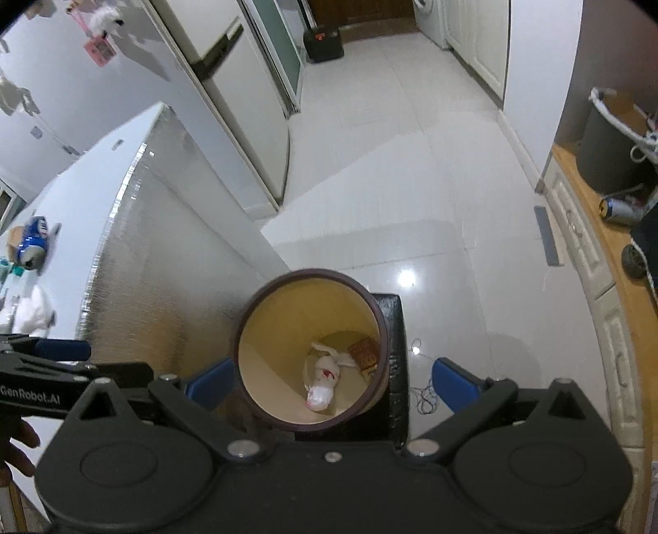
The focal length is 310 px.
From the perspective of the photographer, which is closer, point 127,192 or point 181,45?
point 127,192

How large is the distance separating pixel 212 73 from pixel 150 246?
65.6cm

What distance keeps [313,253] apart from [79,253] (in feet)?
2.835

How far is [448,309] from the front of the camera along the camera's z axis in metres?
0.915

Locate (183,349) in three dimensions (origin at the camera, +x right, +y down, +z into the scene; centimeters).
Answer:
(-23.4, 10.0, 42.1)

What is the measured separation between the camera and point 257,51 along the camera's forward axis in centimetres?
105.1

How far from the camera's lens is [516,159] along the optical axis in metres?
1.064

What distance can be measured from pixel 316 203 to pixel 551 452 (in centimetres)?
122.8

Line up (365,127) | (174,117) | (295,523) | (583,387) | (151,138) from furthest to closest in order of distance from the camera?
(365,127), (583,387), (174,117), (151,138), (295,523)

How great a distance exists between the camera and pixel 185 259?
1.485 ft

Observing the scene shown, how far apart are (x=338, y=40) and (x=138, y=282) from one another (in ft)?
7.113

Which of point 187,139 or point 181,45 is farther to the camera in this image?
point 181,45

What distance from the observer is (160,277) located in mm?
390

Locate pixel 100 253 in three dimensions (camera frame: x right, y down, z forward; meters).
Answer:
(-0.282, -0.037, 0.285)

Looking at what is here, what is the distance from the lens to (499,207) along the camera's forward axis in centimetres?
100.2

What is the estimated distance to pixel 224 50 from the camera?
2.426 feet

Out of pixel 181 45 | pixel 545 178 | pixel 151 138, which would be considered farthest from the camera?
pixel 545 178

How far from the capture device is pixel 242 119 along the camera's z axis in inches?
35.11

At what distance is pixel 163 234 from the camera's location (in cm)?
40.4

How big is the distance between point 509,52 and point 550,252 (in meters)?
0.826

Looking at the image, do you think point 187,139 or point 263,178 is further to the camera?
point 263,178

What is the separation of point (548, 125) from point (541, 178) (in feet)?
0.741

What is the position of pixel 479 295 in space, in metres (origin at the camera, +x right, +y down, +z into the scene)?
(0.457, 0.035, 0.903)
